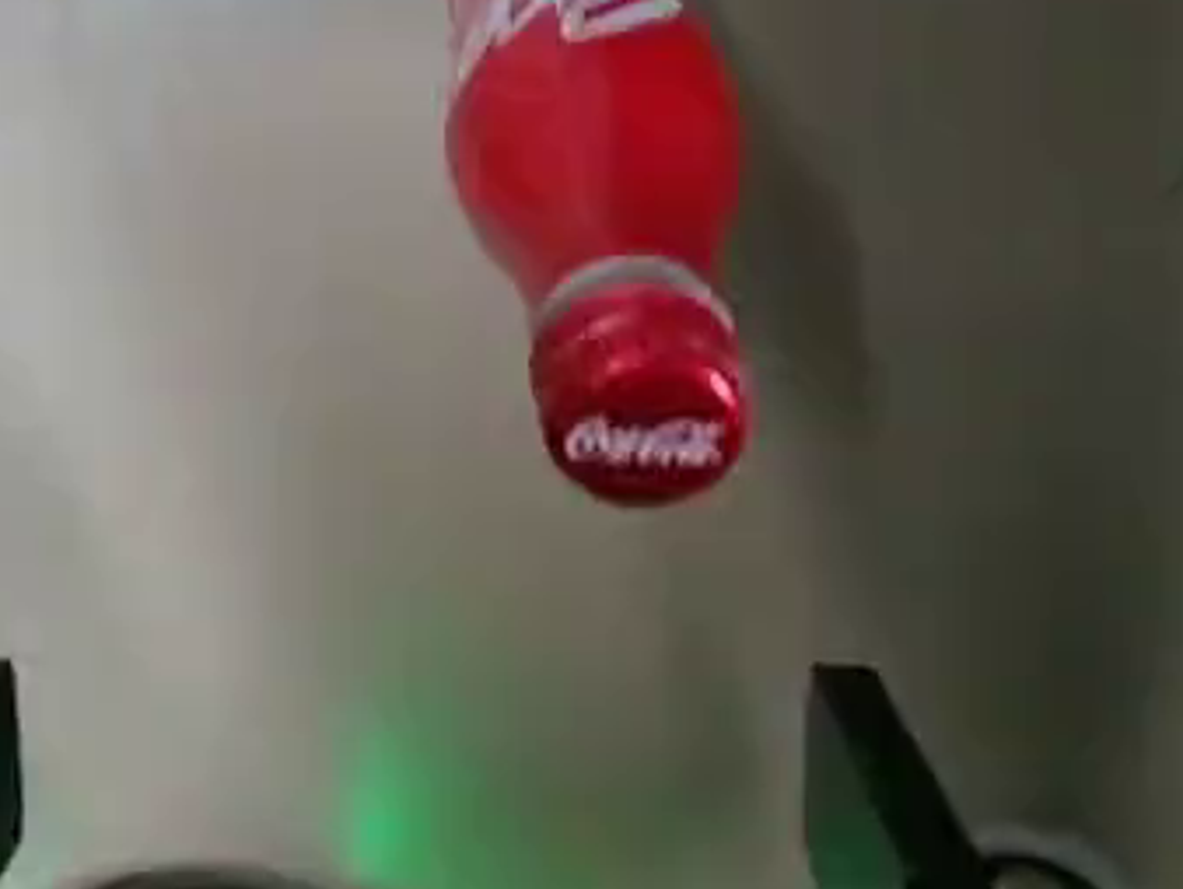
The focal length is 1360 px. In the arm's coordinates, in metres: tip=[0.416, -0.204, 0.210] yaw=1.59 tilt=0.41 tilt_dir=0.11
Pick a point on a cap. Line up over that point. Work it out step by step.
Cap: pixel (638, 365)
Going straight down, the gripper lands at: (439, 15)
Error right in the image ≈ 0.027 m
Error up in the image ≈ 0.020 m (as if seen from straight overhead; perspective puts the point's pixel below the landing spot)
Image right, in the arm's axes = (cos(yaw), sin(yaw)) = (cos(1.59), sin(1.59)) = (-0.019, 1.000)
Image up, in the arm's axes = (-sin(yaw), cos(yaw)) = (-1.000, -0.019)
Move = error right · image right + error up · image up = 0.027 · (-0.019, 1.000) + 0.020 · (-1.000, -0.019) = (-0.021, 0.027) m
Target = tip + move = (0.416, -0.204) + (-0.021, 0.027) = (0.395, -0.177) m
Distance to move = √((-0.021)² + 0.027²) = 0.034 m
Lined up before moving (within 0.02 m)? 0.034 ≥ 0.02, so no
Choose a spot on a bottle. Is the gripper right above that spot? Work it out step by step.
Bottle: pixel (593, 113)
Going straight down, the gripper lands at: (439, 15)
Error right in the image ≈ 0.027 m
Error up in the image ≈ 0.030 m (as if seen from straight overhead; perspective puts the point's pixel below the landing spot)
Image right, in the arm's axes = (cos(yaw), sin(yaw)) = (cos(1.59), sin(1.59)) = (-0.019, 1.000)
Image up, in the arm's axes = (-sin(yaw), cos(yaw)) = (-1.000, -0.019)
Move = error right · image right + error up · image up = 0.027 · (-0.019, 1.000) + 0.030 · (-1.000, -0.019) = (-0.031, 0.026) m
Target = tip + move = (0.416, -0.204) + (-0.031, 0.026) = (0.385, -0.178) m
Distance to move = √((-0.031)² + 0.026²) = 0.040 m
Lined up (within 0.02 m)? 0.040 ≥ 0.02, so no
